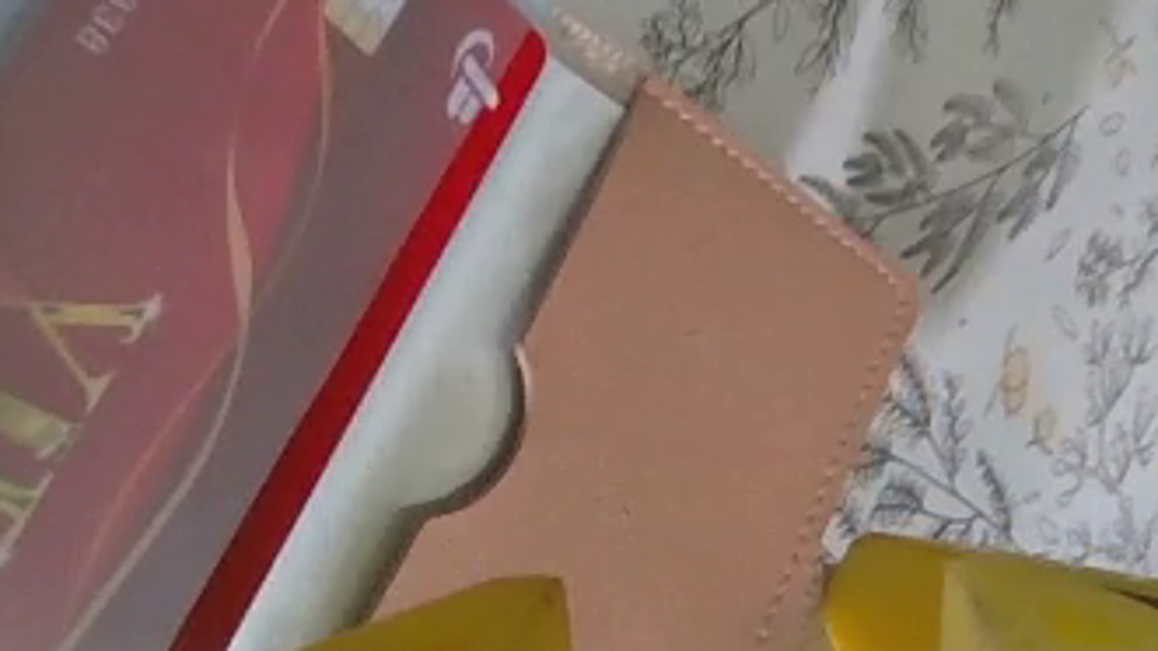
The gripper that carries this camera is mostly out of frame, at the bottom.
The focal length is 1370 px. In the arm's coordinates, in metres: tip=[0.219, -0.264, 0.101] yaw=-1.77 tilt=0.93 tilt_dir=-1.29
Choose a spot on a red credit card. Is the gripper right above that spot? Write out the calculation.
Red credit card: pixel (15, 484)
Spot straight below the gripper: (257, 457)
Error right in the picture: about -0.025 m
Error up in the picture: about 0.005 m
Picture right, in the arm's axes = (cos(yaw), sin(yaw)) = (cos(-1.77), sin(-1.77)) = (-0.198, -0.980)
Picture up, in the arm's axes = (-sin(yaw), cos(yaw)) = (0.980, -0.198)
Move = error right * picture right + error up * picture up = -0.025 * (-0.198, -0.980) + 0.005 * (0.980, -0.198) = (0.010, 0.024) m
Goal = tip + move = (0.219, -0.264) + (0.010, 0.024) = (0.229, -0.240) m
Length of the move = sqrt(0.010^2 + 0.024^2) = 0.026 m
Lined up (within 0.02 m)? 0.026 >= 0.02, so no
